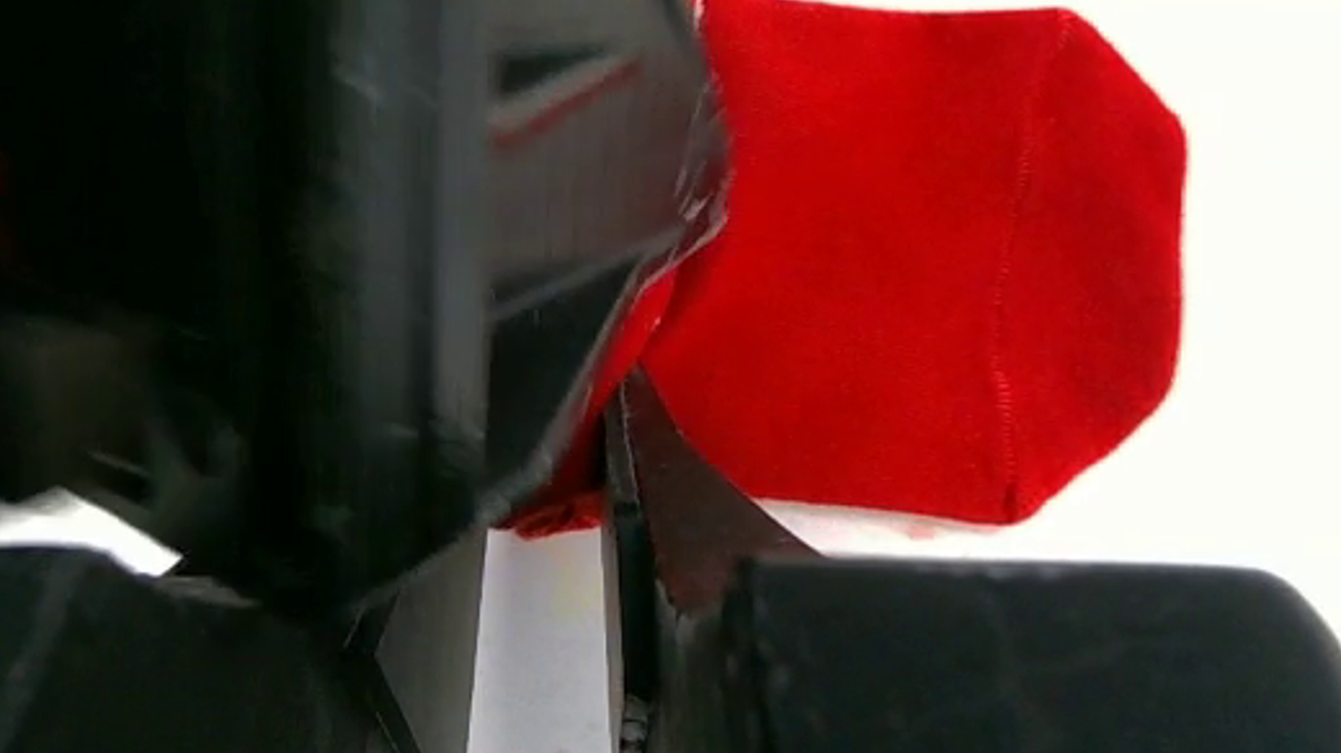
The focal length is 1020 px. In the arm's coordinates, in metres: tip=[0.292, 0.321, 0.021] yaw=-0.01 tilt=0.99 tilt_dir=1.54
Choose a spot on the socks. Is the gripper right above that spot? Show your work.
Socks: at (898, 261)
Spot straight below the gripper: (547, 378)
Gap right in the image ≈ 0.055 m
Gap up in the image ≈ 0.018 m
Image right, in the arm's axes = (cos(yaw), sin(yaw)) = (cos(-0.01), sin(-0.01)) = (1.000, -0.010)
Image up, in the arm's axes = (-sin(yaw), cos(yaw)) = (0.010, 1.000)
Move = gap right × image right + gap up × image up = 0.055 × (1.000, -0.010) + 0.018 × (0.010, 1.000) = (0.055, 0.017) m
Target = tip + move = (0.292, 0.321) + (0.055, 0.017) = (0.347, 0.338) m
Distance to move = √(0.055² + 0.017²) = 0.058 m
Lined up (within 0.02 m)? 0.058 ≥ 0.02, so no
